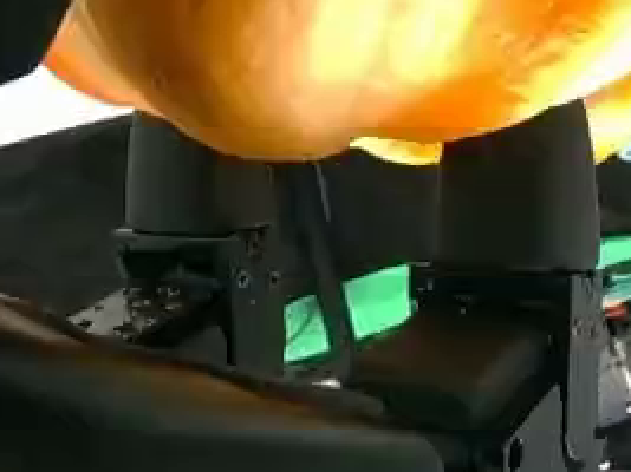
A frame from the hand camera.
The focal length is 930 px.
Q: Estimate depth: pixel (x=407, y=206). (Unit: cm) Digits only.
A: 81.0
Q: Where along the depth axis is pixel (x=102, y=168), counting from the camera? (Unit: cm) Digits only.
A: 77.6
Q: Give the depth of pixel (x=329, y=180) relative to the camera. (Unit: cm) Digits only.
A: 81.8
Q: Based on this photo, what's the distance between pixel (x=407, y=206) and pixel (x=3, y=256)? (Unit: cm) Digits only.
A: 32.7
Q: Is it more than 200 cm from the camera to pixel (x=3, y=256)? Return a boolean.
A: false
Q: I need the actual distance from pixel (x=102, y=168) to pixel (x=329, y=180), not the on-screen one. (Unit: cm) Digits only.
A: 18.7
